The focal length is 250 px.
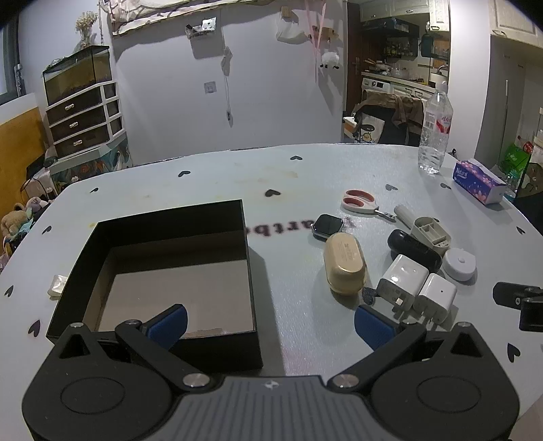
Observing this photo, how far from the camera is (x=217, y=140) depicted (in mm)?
1185

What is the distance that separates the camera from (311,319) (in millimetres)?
248

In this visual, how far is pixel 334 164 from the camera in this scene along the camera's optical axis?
531mm

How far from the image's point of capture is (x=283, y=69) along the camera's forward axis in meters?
0.990

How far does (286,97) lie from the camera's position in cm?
108.7

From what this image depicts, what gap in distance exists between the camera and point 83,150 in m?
0.842

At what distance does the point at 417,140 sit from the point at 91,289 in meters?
1.601

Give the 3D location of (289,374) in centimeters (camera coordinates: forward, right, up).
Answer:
(20.5, 1.6, -11.4)

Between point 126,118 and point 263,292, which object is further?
point 126,118

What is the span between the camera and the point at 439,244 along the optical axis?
1.000ft

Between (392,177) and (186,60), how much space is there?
1.061m

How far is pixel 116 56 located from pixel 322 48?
100.1cm

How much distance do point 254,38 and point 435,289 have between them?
1222mm

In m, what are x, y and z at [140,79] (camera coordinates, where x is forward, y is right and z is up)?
(0.908, -0.632, 0.814)

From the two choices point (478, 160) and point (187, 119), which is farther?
point (478, 160)

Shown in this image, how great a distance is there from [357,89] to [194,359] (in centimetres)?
348.1

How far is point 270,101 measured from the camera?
43.06 inches

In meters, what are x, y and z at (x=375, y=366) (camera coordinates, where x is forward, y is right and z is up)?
(0.063, 0.030, -0.034)

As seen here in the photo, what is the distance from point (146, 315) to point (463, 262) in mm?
403

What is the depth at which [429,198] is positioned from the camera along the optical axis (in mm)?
421

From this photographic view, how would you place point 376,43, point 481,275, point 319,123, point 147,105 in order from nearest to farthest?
1. point 481,275
2. point 147,105
3. point 319,123
4. point 376,43

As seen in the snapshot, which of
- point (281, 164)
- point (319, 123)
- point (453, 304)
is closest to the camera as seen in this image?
point (453, 304)

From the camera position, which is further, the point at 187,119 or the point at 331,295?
the point at 187,119
